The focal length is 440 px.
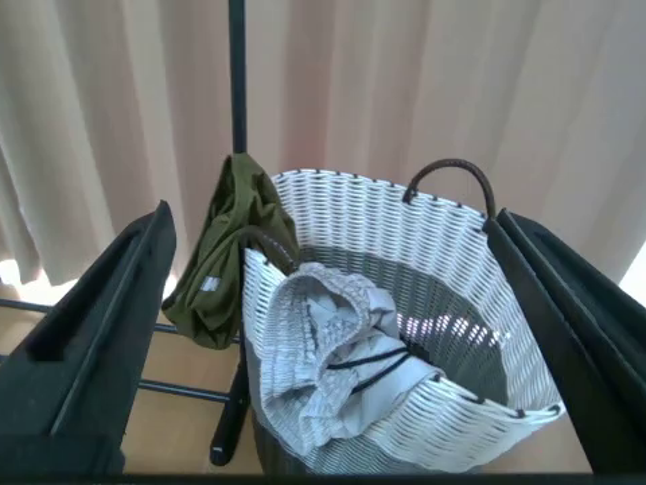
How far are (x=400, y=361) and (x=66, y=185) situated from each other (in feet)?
2.817

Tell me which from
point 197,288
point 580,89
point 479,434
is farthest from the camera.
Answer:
point 580,89

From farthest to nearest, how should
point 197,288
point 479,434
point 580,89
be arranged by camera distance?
point 580,89, point 197,288, point 479,434

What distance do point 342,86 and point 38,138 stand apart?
2.017 feet

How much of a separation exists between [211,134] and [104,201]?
292mm

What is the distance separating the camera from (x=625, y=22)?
2.252ft

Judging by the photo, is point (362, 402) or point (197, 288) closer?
point (362, 402)

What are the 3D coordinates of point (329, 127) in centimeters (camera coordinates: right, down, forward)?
(1.2, -22.7, 87.2)

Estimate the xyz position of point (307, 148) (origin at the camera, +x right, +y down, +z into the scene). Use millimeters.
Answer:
(-31, -185, 872)

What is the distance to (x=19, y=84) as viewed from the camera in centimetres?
78.8

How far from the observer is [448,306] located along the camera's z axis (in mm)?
685

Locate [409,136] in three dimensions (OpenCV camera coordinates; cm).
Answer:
(17.4, -21.2, 89.2)

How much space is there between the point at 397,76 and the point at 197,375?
2.281ft

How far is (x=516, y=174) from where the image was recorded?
853 millimetres

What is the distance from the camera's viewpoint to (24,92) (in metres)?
0.800

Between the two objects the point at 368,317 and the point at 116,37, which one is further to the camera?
the point at 116,37

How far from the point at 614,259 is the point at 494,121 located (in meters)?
0.380

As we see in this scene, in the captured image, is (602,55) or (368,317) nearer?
(368,317)

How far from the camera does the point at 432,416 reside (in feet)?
1.231

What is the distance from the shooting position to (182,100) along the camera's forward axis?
83.6cm

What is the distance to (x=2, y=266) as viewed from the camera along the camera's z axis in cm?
101.8

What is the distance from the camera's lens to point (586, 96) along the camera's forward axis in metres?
0.753

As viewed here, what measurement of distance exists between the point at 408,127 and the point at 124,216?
0.638 meters
